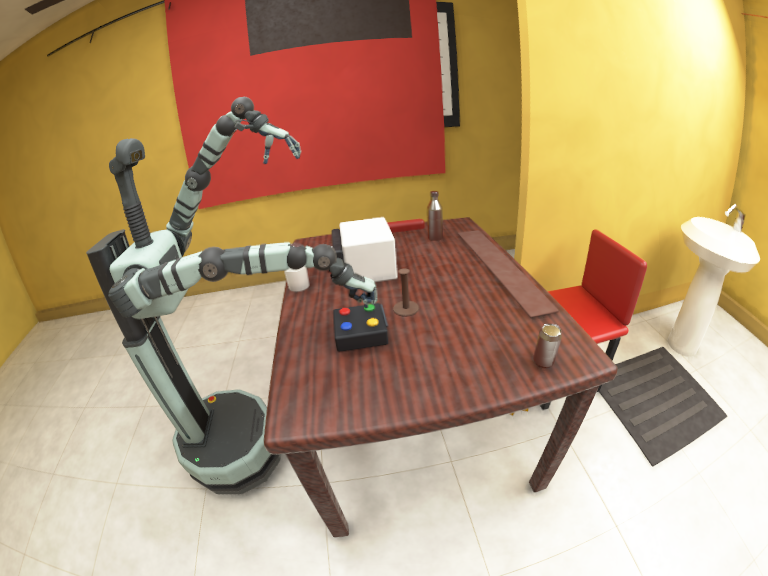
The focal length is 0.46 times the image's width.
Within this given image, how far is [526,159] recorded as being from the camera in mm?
1564

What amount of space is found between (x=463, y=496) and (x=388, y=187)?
2404 mm

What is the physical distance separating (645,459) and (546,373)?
1.108 metres

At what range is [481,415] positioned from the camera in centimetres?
82.7

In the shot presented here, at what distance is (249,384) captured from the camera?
6.608 ft

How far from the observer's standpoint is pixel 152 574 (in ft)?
3.076

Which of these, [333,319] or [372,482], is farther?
[372,482]

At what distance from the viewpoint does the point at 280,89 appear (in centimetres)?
233.4

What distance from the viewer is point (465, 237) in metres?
1.688

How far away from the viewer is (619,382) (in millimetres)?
1713

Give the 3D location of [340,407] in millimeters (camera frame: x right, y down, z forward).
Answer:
(-112, 307, 865)

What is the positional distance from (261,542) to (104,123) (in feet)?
10.858

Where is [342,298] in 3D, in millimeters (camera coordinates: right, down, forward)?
(-156, 39, 1318)

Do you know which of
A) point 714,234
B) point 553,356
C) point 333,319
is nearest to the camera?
point 553,356

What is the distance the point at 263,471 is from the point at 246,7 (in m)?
3.053

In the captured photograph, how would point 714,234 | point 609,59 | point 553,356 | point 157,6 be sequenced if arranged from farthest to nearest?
point 157,6
point 714,234
point 609,59
point 553,356

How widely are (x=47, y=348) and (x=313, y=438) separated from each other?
3623 millimetres

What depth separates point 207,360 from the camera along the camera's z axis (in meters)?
2.223

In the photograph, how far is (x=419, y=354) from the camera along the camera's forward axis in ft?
3.342

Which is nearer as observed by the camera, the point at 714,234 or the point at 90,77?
the point at 714,234

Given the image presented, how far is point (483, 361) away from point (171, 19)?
3.157 metres

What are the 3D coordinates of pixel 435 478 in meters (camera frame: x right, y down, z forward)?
(0.232, 0.857, 1.416)

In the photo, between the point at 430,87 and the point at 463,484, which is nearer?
the point at 463,484
